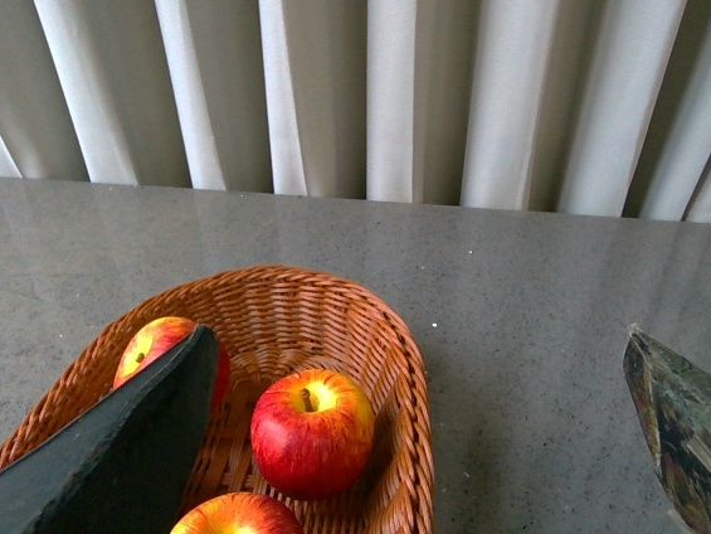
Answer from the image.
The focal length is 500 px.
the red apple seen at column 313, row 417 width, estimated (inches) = 2.8
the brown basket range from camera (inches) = 16.9
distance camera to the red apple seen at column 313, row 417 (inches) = 11.0
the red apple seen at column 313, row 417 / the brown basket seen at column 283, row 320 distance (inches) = 6.3
